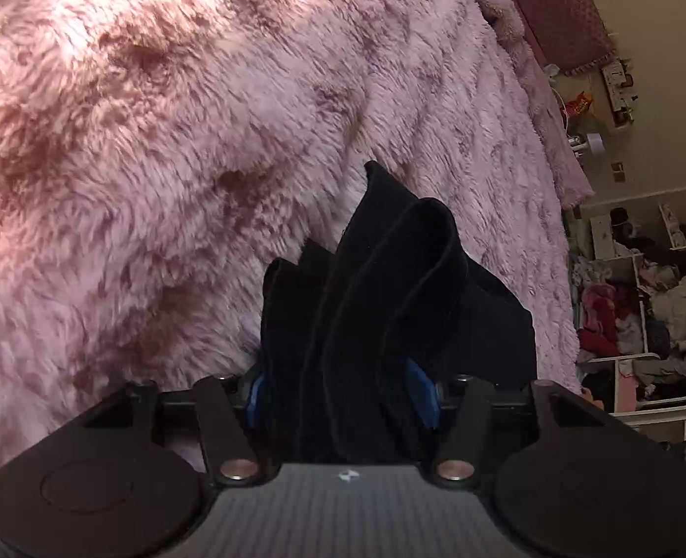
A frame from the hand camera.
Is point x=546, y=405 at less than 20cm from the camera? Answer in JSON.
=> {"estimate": true}
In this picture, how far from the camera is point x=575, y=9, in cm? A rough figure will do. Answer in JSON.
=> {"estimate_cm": 125}
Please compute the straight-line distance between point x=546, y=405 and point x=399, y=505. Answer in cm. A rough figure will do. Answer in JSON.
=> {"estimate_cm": 5}
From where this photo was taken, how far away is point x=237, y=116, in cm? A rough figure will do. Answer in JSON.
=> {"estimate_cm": 13}
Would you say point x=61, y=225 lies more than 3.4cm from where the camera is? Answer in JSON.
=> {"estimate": true}
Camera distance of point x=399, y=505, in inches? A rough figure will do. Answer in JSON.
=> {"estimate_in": 2}
